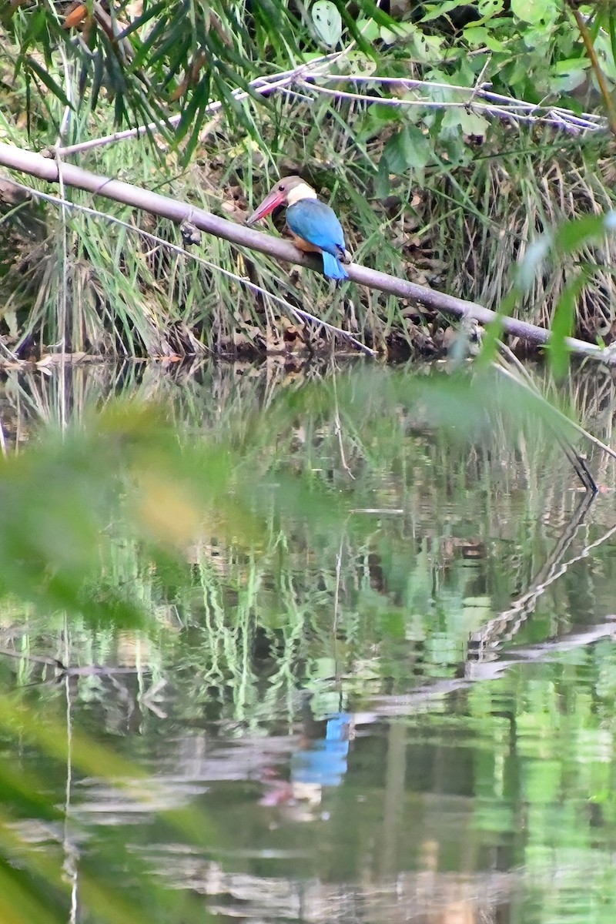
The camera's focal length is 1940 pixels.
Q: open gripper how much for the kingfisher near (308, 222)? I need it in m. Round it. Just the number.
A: 0.1
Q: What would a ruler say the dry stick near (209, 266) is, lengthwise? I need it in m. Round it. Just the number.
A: 0.8
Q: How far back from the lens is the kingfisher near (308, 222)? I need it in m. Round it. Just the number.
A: 4.6
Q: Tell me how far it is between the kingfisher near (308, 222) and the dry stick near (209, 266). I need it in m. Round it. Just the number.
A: 0.8
